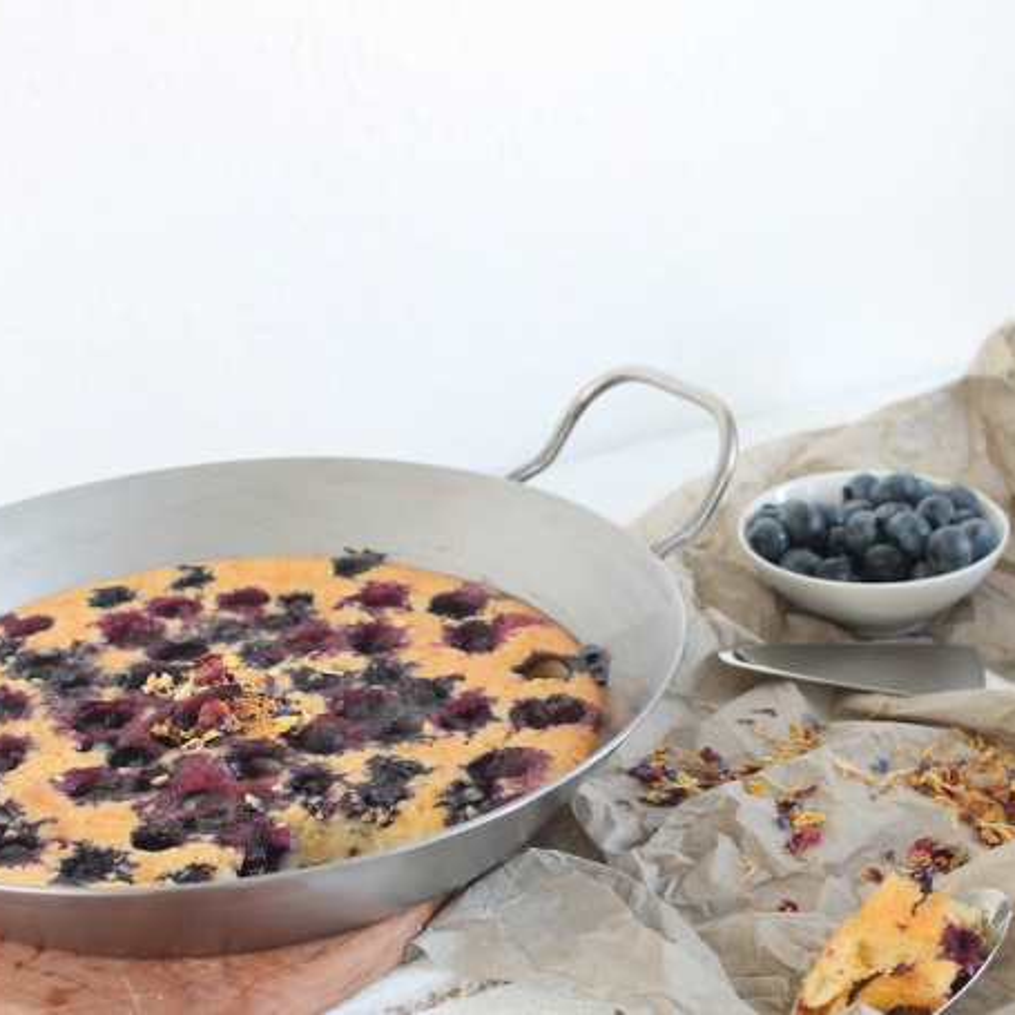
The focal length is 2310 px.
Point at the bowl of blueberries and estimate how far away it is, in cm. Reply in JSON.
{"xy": [873, 545], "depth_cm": 91.6}
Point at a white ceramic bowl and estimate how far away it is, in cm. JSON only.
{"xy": [868, 596], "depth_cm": 89.4}
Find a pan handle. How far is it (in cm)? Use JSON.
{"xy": [670, 389], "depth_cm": 84.9}
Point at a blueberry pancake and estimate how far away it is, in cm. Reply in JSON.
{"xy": [215, 726], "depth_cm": 76.4}
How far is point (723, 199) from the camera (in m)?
1.088
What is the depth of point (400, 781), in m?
0.742
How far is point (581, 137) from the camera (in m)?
1.027
